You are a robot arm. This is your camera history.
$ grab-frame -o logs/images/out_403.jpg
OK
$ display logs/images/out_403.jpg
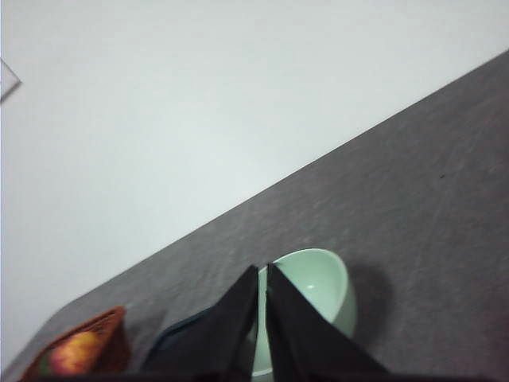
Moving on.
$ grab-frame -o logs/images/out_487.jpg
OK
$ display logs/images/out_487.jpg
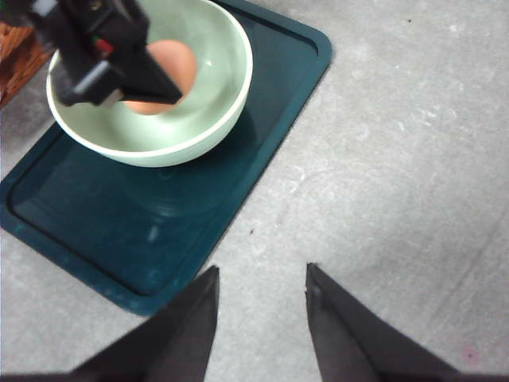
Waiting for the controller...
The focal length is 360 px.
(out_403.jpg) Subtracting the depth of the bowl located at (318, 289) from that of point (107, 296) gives forty-eight centimetres.
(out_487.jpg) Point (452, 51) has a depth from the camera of thirty-one centimetres.
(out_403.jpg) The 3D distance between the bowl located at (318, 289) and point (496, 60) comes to fifty-two centimetres.
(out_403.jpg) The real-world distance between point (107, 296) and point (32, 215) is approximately twenty-eight centimetres.
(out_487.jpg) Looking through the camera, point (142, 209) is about twenty-six centimetres away.
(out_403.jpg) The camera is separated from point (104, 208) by eighty-five centimetres.
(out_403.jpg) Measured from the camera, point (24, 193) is eighty-five centimetres away.
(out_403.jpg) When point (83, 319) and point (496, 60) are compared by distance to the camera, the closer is point (496, 60).
